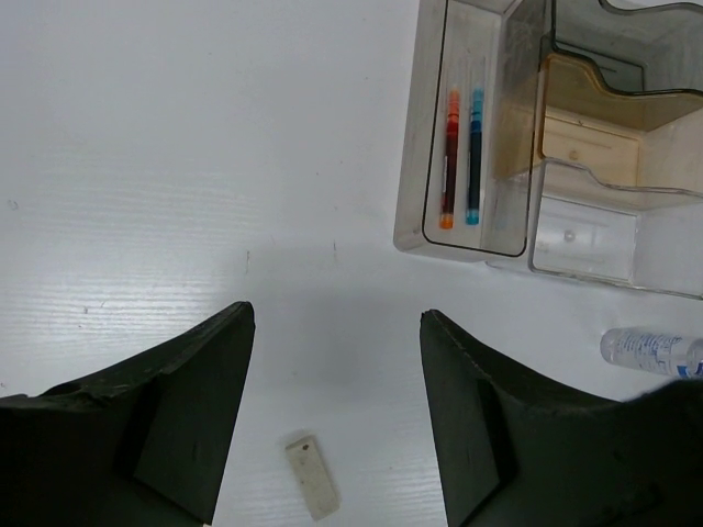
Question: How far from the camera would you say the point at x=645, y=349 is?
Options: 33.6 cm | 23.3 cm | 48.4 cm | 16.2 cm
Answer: 33.6 cm

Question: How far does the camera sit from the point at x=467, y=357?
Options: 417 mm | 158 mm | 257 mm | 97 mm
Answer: 97 mm

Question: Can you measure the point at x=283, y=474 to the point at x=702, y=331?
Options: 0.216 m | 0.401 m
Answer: 0.401 m

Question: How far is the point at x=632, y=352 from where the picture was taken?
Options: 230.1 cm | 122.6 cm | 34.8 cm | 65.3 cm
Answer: 34.8 cm

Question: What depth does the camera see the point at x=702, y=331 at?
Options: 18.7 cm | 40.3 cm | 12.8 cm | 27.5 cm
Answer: 40.3 cm

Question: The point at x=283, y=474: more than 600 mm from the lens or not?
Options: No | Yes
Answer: No

